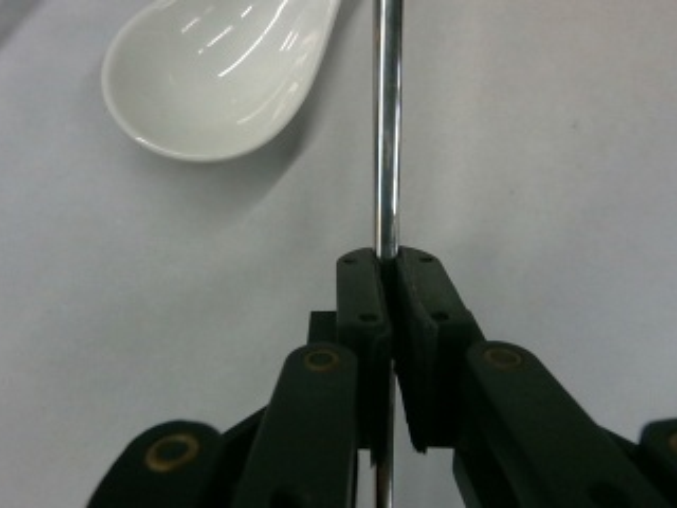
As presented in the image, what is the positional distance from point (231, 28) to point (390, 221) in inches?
2.96

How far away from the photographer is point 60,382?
0.121 m

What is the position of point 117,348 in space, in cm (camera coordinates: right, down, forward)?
(-5.8, 2.5, 12.2)

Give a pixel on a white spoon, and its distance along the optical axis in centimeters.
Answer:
(216,73), 12.4 centimeters

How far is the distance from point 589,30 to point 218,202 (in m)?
0.114

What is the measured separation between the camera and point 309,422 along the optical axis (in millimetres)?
56

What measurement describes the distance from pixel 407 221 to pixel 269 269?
1.56 inches

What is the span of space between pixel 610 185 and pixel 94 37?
0.483 ft

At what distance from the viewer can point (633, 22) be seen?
0.419 feet

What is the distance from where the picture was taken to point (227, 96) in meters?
0.124

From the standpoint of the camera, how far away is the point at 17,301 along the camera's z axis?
0.399 ft

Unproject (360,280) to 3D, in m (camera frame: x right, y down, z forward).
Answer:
(0.004, 0.005, 0.086)

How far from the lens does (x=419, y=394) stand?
0.239 feet

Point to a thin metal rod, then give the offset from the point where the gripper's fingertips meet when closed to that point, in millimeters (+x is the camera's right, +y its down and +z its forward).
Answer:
(386, 128), offset (-3, -31, -27)

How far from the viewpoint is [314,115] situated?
0.410 feet

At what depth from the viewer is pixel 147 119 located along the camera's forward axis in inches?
4.19
